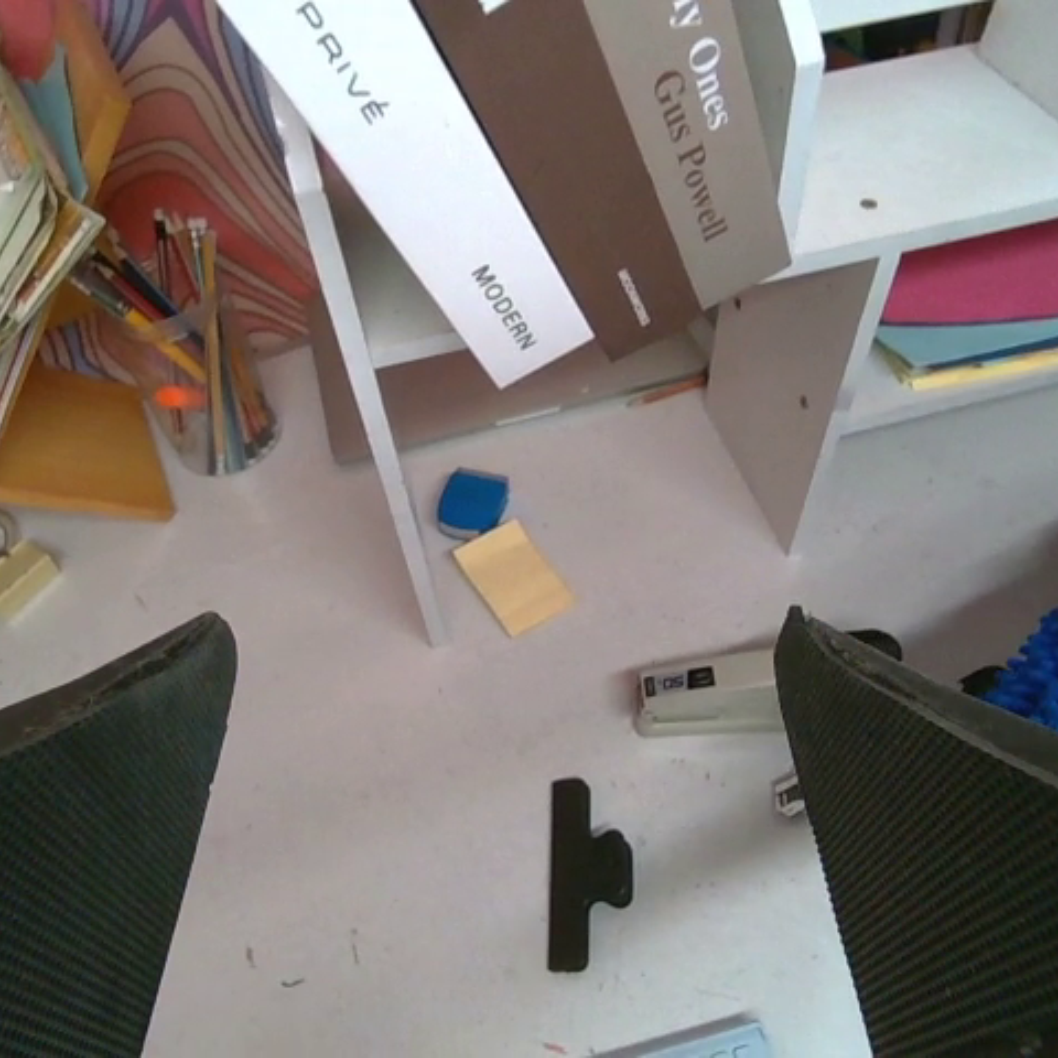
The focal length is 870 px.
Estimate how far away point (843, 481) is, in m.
0.620
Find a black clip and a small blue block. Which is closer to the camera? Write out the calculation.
Black clip: pixel (589, 865), depth ≈ 46.6 cm
Small blue block: pixel (477, 497), depth ≈ 61.2 cm
Depths: 46.6 < 61.2
Answer: black clip
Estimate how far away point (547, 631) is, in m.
0.564
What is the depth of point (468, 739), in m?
0.523
